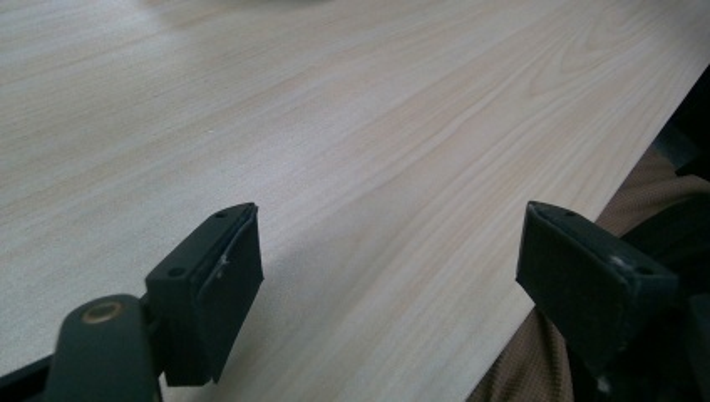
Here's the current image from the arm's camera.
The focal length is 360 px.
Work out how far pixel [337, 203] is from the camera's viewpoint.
148 millimeters
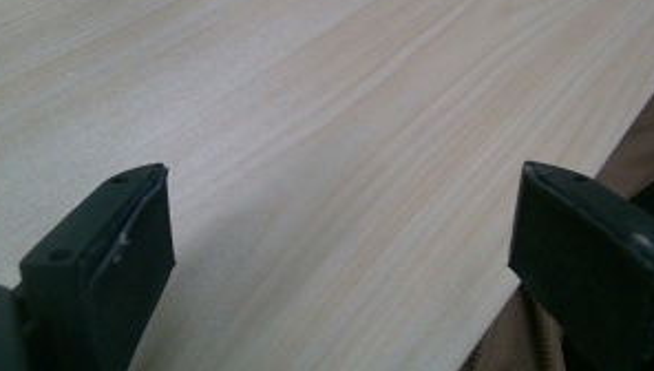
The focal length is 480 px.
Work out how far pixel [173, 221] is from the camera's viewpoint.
131 millimeters
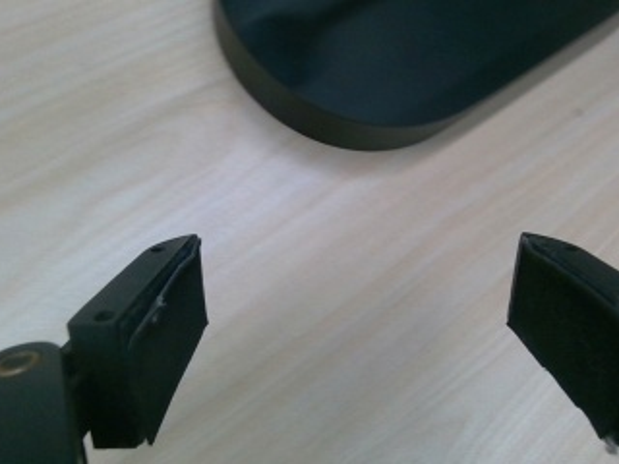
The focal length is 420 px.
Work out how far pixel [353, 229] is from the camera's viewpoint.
198 millimeters
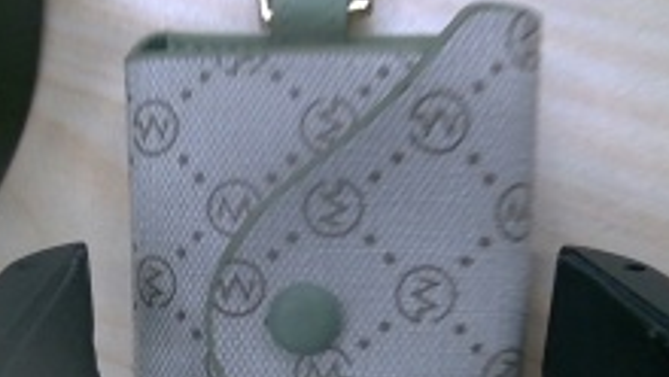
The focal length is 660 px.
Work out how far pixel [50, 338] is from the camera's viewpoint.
76 millimeters
